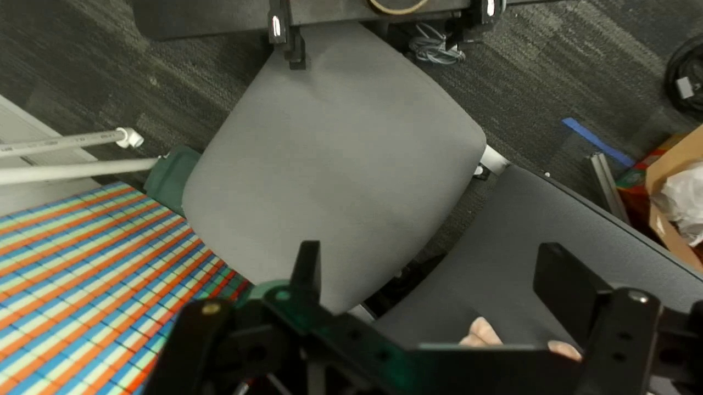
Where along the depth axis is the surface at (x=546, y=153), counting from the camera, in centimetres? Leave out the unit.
133.7
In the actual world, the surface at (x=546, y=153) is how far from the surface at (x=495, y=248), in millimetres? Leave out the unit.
884
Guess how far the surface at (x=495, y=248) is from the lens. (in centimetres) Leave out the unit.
59.7
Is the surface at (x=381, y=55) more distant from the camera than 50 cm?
Yep
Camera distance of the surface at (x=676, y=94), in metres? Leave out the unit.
1.230
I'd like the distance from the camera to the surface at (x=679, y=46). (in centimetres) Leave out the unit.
122.7
